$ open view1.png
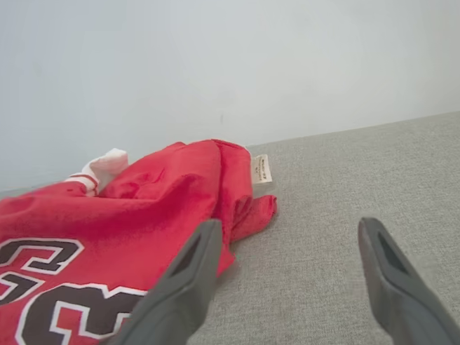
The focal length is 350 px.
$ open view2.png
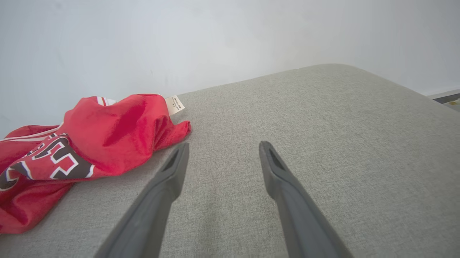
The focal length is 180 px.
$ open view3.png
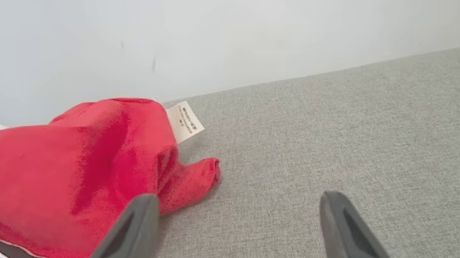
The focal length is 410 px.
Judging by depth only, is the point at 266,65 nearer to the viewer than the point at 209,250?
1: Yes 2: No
2
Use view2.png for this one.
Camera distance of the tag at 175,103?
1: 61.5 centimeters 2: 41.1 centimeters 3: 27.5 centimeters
3
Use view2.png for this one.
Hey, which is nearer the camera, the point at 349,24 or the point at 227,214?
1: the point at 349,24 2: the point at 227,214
2
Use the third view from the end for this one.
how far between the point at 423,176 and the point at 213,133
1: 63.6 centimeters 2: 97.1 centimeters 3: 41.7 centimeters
3
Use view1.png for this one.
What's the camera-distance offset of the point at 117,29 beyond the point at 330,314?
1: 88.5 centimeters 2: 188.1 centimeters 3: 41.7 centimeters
3
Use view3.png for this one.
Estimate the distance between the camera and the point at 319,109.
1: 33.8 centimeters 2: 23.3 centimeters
1
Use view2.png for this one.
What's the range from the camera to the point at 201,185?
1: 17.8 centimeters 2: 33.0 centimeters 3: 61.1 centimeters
1
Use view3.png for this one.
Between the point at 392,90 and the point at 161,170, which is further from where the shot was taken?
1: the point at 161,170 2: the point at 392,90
2
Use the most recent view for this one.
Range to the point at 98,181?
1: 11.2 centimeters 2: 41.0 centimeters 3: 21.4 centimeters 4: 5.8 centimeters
3
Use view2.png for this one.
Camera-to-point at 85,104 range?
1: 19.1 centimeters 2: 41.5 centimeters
1
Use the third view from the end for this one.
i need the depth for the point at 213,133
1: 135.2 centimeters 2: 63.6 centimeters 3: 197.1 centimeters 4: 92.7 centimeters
2
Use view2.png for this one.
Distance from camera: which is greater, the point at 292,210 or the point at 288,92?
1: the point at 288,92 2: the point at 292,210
1
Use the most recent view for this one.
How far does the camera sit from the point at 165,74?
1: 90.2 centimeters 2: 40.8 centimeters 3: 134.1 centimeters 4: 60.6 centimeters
4
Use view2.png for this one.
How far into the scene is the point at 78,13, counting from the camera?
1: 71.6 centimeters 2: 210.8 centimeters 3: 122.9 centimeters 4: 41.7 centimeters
4
